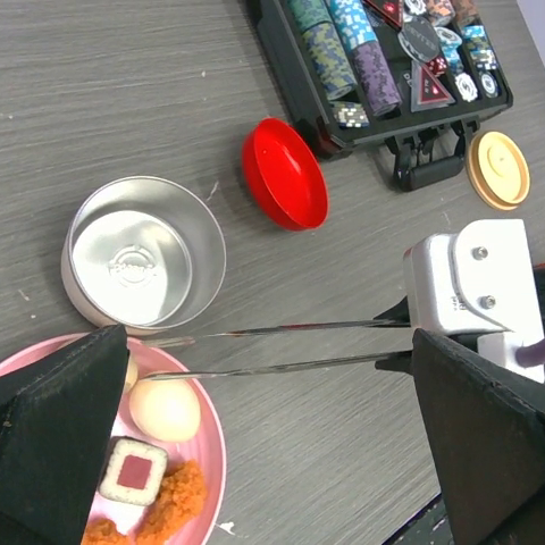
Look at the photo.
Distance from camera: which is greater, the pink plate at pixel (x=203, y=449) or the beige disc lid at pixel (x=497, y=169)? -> The more distant is the beige disc lid.
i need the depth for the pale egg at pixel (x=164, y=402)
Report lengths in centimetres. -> Approximately 35.9 centimetres.
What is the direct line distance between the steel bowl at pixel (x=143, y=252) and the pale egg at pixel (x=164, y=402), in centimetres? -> That's roughly 12.7 centimetres.
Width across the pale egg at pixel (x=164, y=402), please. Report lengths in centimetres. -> Something like 5.2 centimetres.
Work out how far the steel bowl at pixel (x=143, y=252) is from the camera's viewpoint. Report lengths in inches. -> Close to 16.2 inches.
